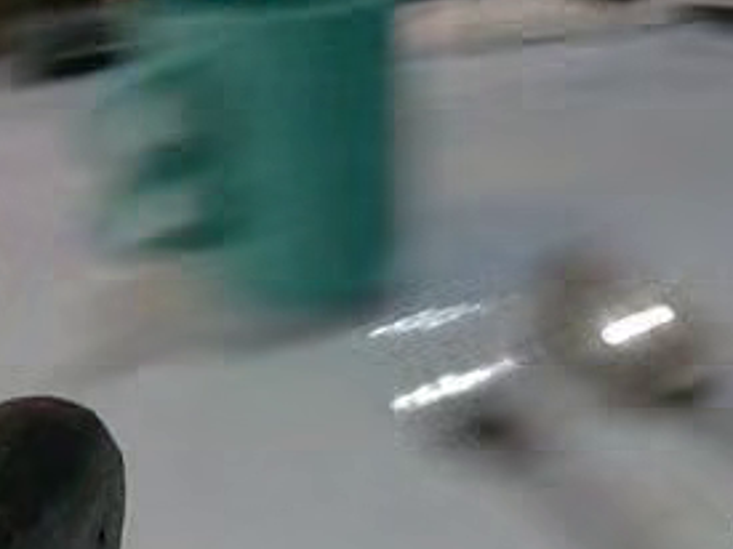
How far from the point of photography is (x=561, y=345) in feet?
1.00

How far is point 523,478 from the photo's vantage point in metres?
0.25

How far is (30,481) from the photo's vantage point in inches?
3.23

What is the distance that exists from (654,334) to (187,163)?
0.14 metres

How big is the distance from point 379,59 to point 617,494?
0.14 meters

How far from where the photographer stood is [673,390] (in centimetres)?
28.0

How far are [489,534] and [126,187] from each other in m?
0.14

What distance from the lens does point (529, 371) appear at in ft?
0.96

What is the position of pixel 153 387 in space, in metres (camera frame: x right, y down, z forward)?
(-0.060, 0.032, 0.299)

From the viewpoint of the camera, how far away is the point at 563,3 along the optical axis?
73.4cm

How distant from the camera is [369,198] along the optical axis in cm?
31.8

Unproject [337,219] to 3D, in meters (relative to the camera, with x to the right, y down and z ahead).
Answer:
(-0.009, -0.015, 0.318)

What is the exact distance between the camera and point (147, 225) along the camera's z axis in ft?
0.99

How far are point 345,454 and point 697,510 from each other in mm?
85

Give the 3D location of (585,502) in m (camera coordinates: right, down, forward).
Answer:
(0.049, 0.051, 0.238)

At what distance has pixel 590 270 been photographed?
0.999ft
